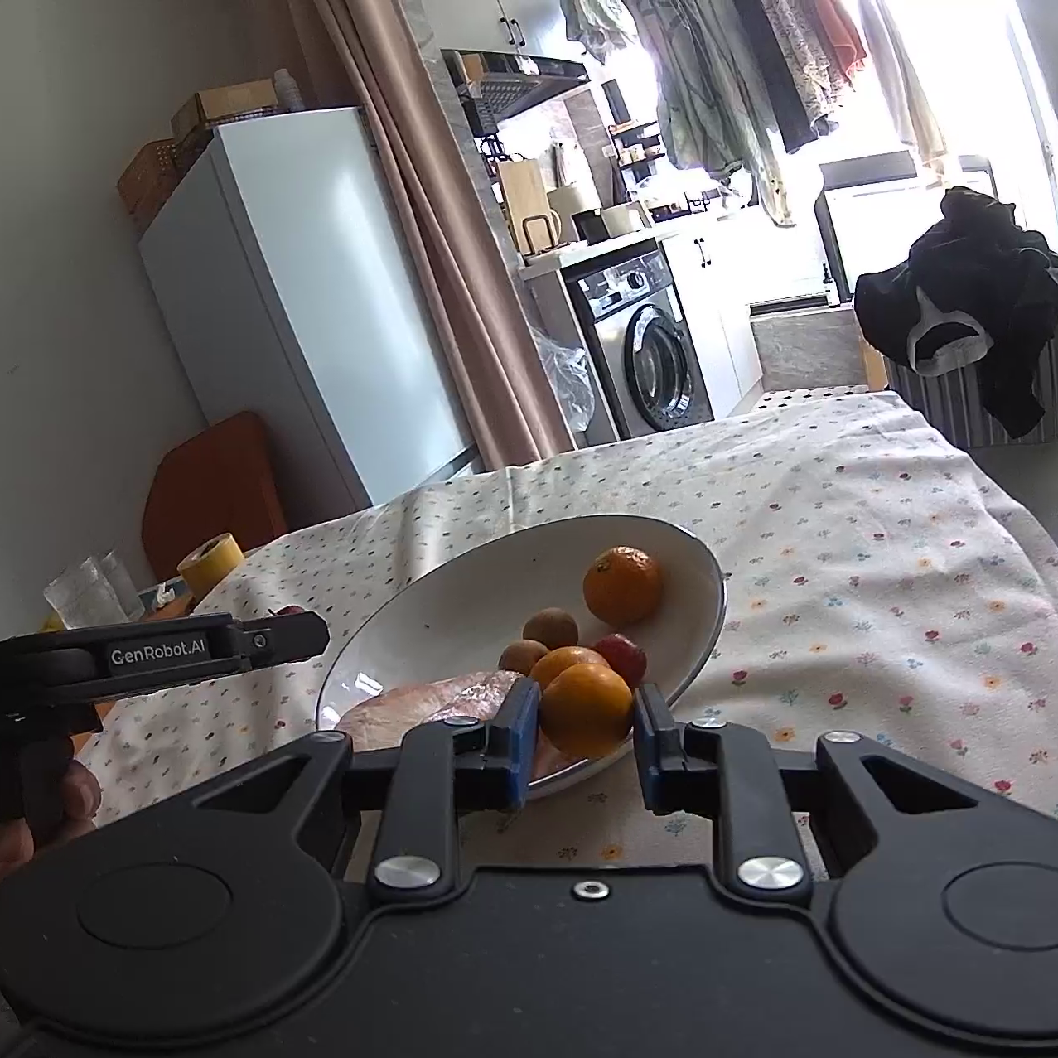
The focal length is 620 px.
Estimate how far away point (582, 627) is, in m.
0.325
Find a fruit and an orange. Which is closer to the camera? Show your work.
Fruit: pixel (588, 701), depth ~ 12.4 cm
Orange: pixel (620, 585), depth ~ 29.9 cm
Depths: 12.4 < 29.9
Answer: fruit
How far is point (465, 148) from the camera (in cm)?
122.8
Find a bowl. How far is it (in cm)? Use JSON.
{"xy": [455, 619], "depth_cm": 35.7}
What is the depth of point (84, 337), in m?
1.020
